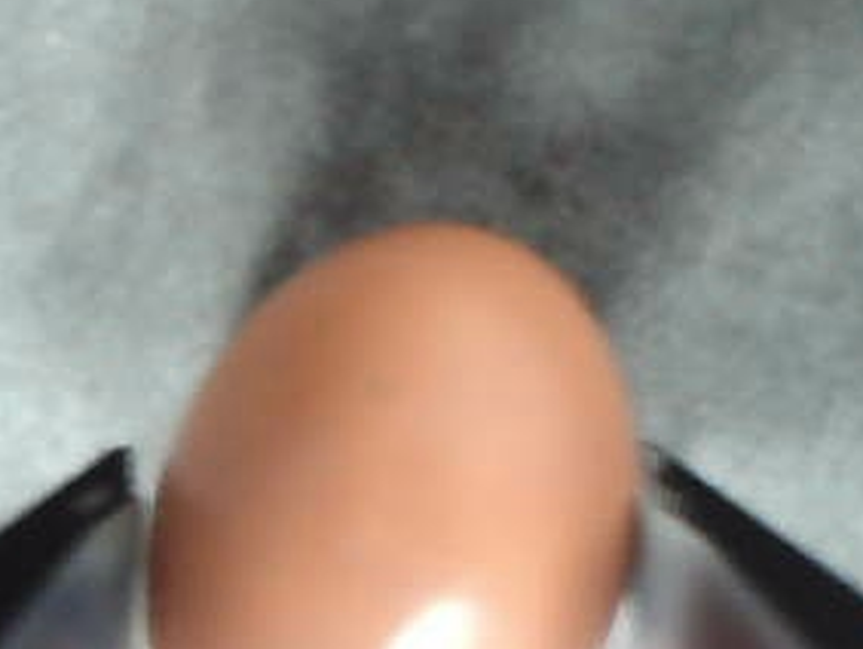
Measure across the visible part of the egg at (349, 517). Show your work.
Physical span ≈ 4.0 cm
Edge pixels: (174, 442), (608, 628)
Span in pixels = sqrt((608 - 174)^2 + (628 - 442)^2) = 472 px
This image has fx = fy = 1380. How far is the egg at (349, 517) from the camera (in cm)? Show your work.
Distance from the camera = focal length * physical span / span in pixels = 1380 * 4.0 / 472 = 11.7 cm
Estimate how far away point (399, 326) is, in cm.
11.5
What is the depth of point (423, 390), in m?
0.111
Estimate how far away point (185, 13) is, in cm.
14.0
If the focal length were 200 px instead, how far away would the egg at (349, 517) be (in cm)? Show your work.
Distance from the camera = focal length * physical span / span in pixels = 200 * 4.0 / 472 = 1.7 cm
